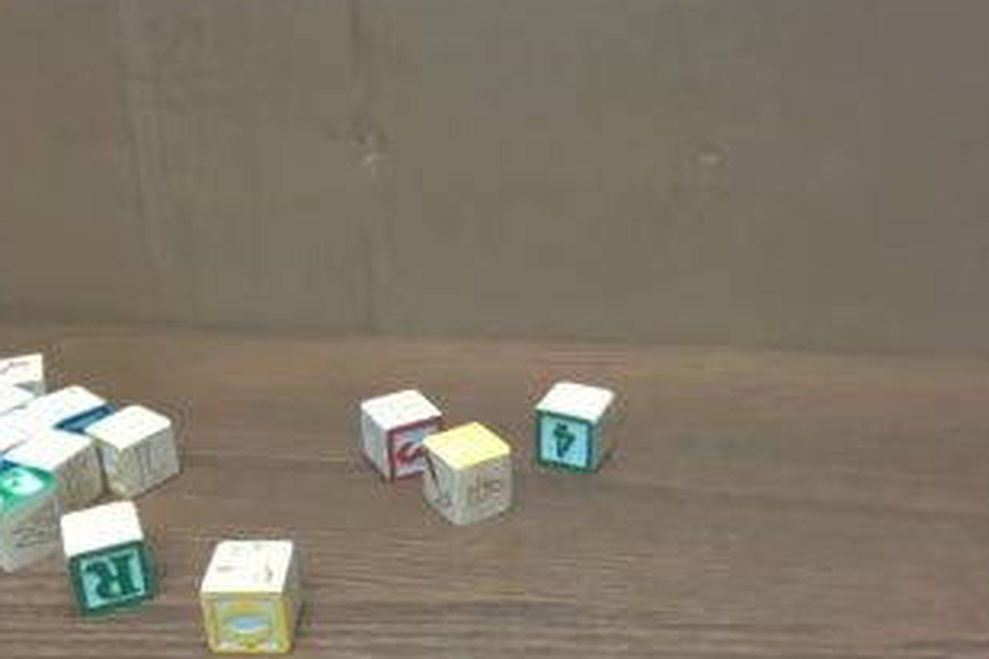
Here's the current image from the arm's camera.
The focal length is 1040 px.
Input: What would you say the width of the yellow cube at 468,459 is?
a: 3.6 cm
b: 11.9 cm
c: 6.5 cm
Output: a
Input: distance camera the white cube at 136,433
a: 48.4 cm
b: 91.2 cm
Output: a
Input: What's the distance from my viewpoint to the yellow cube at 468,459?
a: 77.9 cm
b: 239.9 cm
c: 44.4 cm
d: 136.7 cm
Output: c
